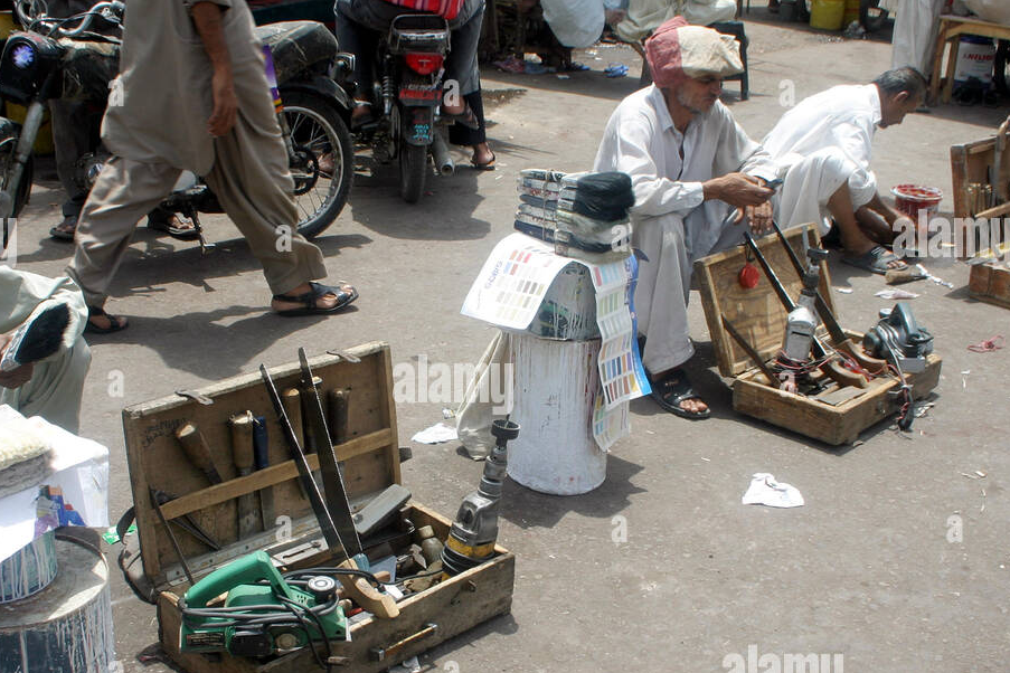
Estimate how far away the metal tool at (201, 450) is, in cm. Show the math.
Edges: (182, 424), (215, 484)
Real span across the line of sight ≈ 20.0 cm
Span in pixels = sqrt((215 - 182)^2 + (484 - 424)^2) = 68 px
Focal length ≈ 1150 px
Depth = focal length * real span / span in pixels = 1150 * 20.0 / 68 = 338.2 cm
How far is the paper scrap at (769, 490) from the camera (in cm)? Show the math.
Edges: (742, 497), (805, 503)
Real span across the line of sight ≈ 24.4 cm
Span in pixels = sqrt((805 - 742)^2 + (503 - 497)^2) = 63 px
Depth = focal length * real span / span in pixels = 1150 * 24.4 / 63 = 445.4 cm
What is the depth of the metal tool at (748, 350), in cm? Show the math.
Edges: (723, 324), (779, 381)
Real span across the line of sight ≈ 35.4 cm
Span in pixels = sqrt((779 - 723)^2 + (381 - 324)^2) = 80 px
Depth = focal length * real span / span in pixels = 1150 * 35.4 / 80 = 508.9 cm
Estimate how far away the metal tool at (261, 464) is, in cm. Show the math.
Edges: (258, 415), (269, 529)
Real span across the line of sight ≈ 35.7 cm
Span in pixels = sqrt((269 - 258)^2 + (529 - 415)^2) = 115 px
Depth = focal length * real span / span in pixels = 1150 * 35.7 / 115 = 357.0 cm
